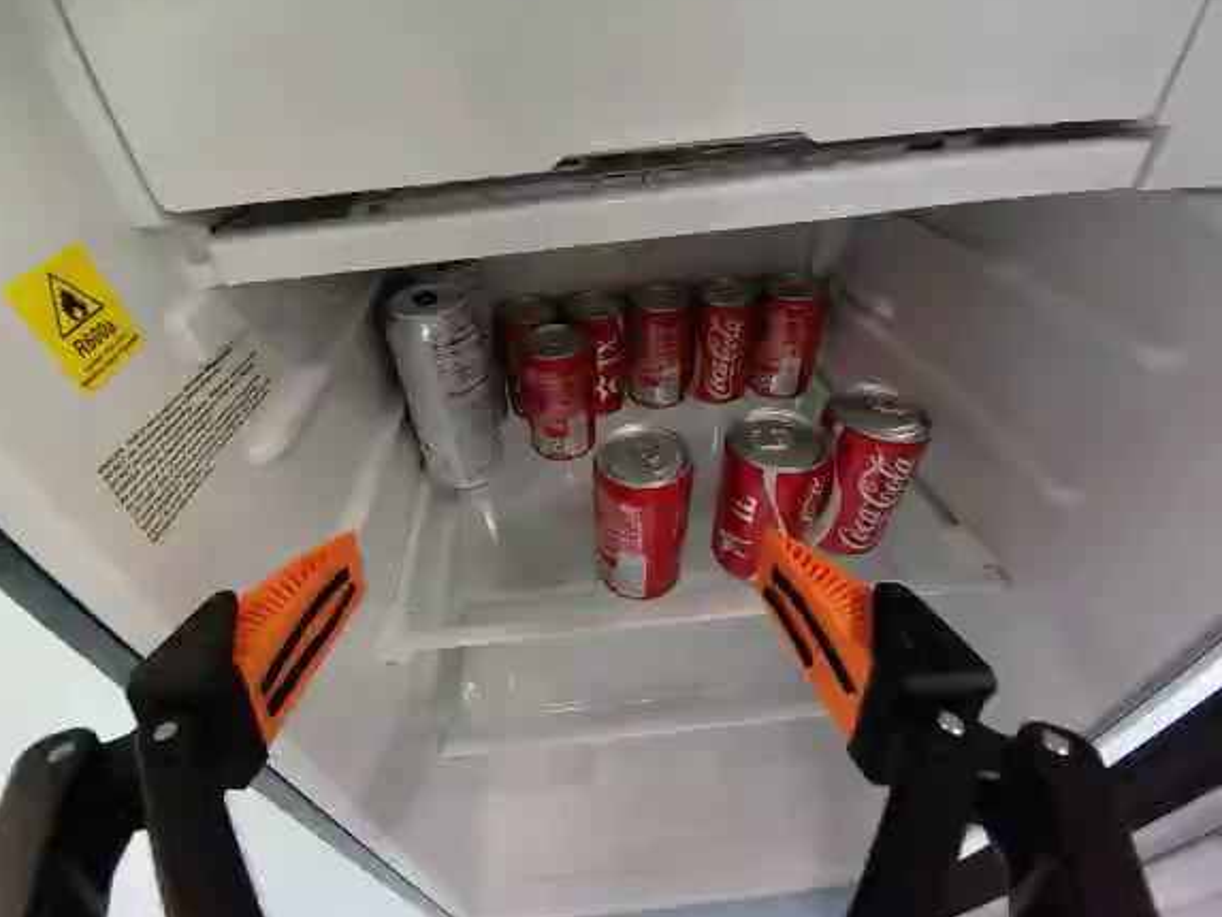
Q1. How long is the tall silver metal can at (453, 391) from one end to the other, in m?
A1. 0.159m

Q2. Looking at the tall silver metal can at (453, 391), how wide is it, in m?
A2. 0.069m

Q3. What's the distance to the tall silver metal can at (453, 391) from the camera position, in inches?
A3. 14.3in

